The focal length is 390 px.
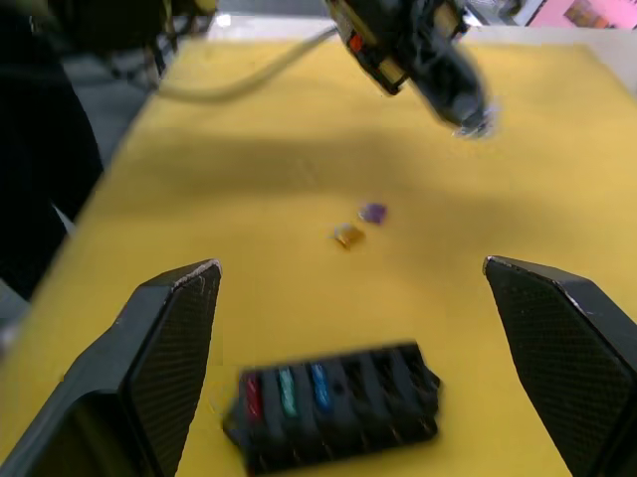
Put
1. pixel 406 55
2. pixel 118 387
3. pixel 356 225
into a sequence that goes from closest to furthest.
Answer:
pixel 118 387 → pixel 406 55 → pixel 356 225

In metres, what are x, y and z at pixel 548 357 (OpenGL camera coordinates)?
(0.046, -0.024, -0.076)

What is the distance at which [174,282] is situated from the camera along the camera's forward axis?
3.05 inches

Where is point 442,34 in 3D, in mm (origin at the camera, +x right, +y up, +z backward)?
(65, 105, -199)

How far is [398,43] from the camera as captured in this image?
206 mm

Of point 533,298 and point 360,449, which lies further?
point 360,449

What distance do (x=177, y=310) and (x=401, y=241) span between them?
20.4cm

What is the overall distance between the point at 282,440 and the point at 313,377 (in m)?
0.03

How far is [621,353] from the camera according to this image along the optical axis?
2.35 inches

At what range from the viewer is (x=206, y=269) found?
9.4cm

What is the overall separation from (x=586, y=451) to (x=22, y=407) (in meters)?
0.24

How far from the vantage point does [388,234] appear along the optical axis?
0.27 metres

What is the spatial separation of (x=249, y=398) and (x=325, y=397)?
33 millimetres

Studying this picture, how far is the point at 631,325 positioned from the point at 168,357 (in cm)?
8.0

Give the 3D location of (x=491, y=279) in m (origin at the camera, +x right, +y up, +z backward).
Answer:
(0.045, -0.011, -0.101)

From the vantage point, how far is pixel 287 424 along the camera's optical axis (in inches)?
6.24

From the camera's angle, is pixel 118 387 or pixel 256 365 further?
pixel 256 365

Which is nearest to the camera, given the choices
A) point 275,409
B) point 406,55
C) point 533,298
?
point 533,298

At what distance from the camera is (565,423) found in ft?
0.24

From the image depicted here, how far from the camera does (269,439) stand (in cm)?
15.6

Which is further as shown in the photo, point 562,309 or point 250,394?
point 250,394

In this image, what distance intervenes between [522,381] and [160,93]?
39.6 cm

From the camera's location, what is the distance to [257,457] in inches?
6.24
